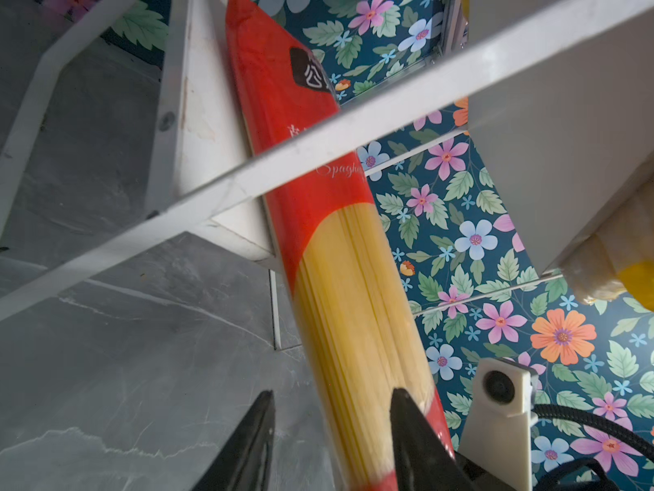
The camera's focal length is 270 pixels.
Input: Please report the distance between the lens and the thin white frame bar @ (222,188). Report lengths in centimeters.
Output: 8.1 cm
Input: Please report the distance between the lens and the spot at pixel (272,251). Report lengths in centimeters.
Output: 13.0 cm
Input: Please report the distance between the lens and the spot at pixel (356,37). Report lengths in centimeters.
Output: 46.0 cm
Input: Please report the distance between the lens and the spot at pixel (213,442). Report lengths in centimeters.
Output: 25.1 cm
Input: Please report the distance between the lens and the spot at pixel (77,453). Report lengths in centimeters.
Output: 17.0 cm
